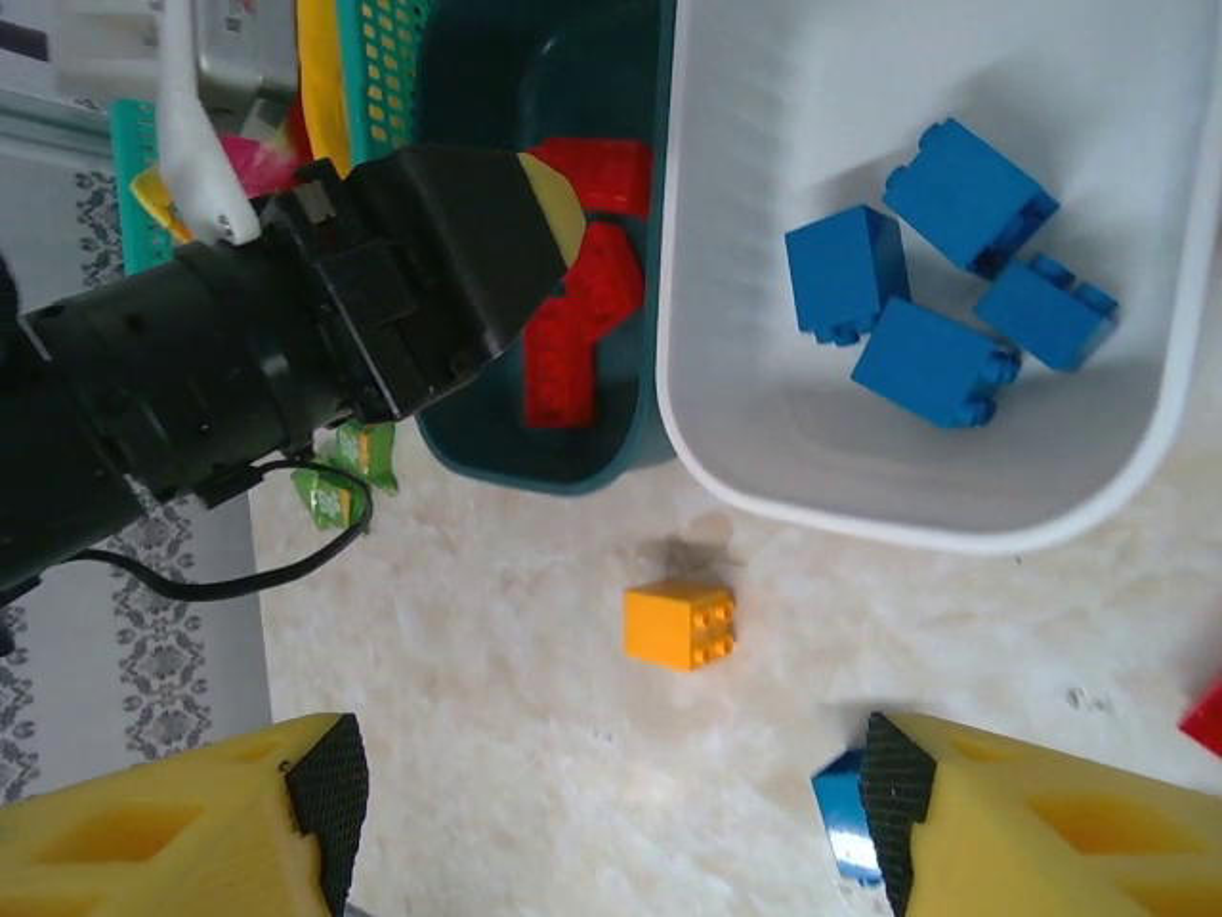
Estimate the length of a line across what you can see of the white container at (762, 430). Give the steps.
Physical size ≈ 16.1 cm
Opposite edges: (661, 277), (1207, 277)
Apparent size = 1207 − 661 = 546 px
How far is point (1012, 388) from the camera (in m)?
0.259
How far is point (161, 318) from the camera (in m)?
0.177
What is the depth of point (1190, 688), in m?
0.233
